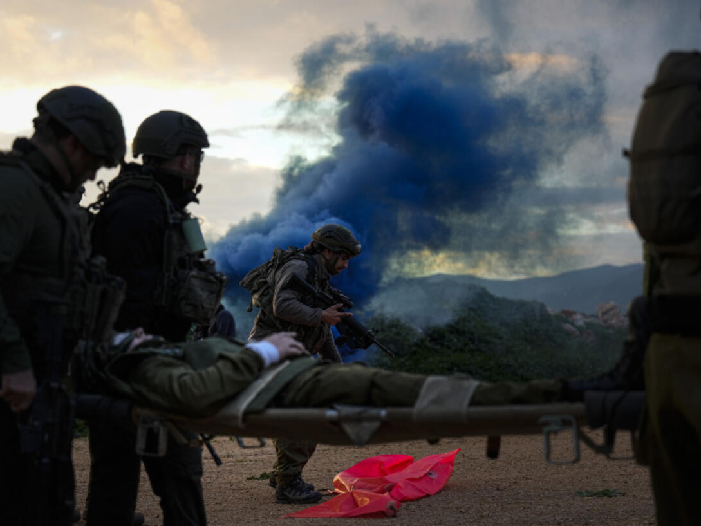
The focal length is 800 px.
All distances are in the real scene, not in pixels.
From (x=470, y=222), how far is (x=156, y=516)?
1283 centimetres

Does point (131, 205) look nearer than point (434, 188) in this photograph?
Yes

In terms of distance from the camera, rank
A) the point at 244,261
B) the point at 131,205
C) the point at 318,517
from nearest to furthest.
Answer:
the point at 131,205, the point at 318,517, the point at 244,261

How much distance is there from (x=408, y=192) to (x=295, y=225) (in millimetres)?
2855

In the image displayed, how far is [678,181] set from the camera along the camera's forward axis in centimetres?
298

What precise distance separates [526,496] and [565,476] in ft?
3.70

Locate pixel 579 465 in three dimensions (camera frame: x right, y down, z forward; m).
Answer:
(2.70, 2.39, 9.49)

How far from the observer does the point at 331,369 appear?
409 centimetres

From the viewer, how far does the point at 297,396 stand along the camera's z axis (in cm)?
404

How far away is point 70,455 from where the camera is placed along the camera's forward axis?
408 cm

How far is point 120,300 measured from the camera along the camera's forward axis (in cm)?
427

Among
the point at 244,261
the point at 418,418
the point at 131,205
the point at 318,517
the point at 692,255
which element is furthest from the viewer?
the point at 244,261

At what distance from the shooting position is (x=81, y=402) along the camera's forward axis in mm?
4145

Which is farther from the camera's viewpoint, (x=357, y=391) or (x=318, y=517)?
(x=318, y=517)

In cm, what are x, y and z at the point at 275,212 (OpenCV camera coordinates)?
(-188, -125, 2005)

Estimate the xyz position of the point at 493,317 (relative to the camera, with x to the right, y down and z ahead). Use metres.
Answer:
(3.47, 1.31, 19.55)

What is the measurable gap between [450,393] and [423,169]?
1610 cm

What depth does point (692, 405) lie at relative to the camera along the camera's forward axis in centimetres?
291

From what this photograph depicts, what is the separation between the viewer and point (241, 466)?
10434 millimetres

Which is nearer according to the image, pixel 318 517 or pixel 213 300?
pixel 213 300

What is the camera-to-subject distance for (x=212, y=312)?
4.96 m

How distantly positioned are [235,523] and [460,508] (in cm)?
202

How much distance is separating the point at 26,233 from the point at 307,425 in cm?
160
